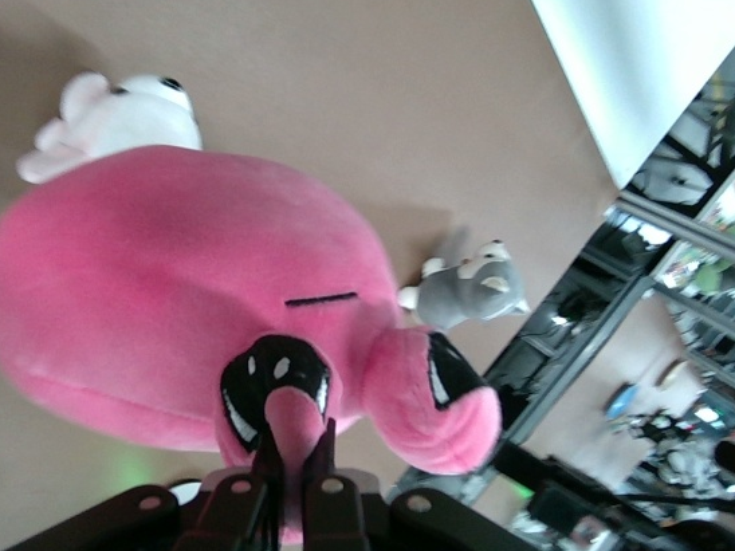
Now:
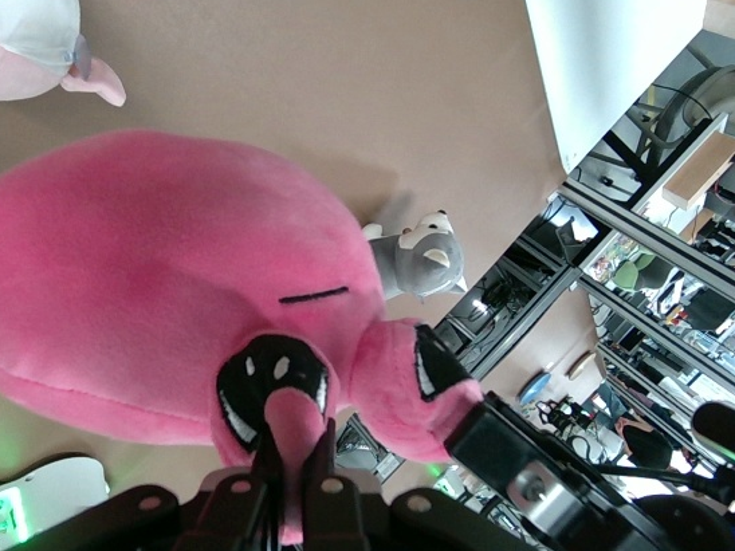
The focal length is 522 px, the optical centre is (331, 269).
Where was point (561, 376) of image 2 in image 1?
[650, 387]
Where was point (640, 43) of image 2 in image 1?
[679, 57]
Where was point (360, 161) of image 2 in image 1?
[416, 205]
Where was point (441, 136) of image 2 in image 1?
[489, 172]
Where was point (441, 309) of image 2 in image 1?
[507, 329]
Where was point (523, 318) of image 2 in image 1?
[599, 330]
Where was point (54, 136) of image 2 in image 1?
hidden
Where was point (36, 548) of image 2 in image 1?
on the gripper
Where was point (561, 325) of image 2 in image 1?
[641, 334]
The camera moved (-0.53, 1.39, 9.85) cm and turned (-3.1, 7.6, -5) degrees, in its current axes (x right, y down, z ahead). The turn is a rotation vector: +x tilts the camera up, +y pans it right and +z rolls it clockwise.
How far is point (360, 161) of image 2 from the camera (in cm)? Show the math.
Match in image 1: (416, 205)
Lens distortion: small
Without the rotation = (416, 205) rotated by (3.1, -7.6, 5) degrees = (353, 182)
Shift in y = 182 − 161 = 21 px
Pixels from centre = 182 − 269 = -87 px
Depth = (focal length × move down − pixels from centre × move ahead) ÷ shift = (522 × 1.39 − (-87) × 9.85) ÷ 21 = (725.58 − (-856.95)) ÷ 21 = 1582.53 ÷ 21 = 75.4 cm
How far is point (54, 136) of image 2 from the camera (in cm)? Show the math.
Match in image 1: hidden, so can't triangulate
Depth ≈ 46.8 cm
